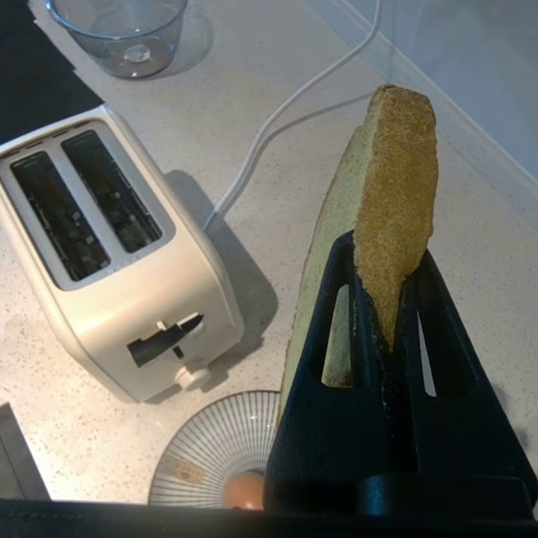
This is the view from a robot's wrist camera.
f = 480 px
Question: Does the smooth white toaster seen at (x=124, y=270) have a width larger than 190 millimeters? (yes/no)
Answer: No

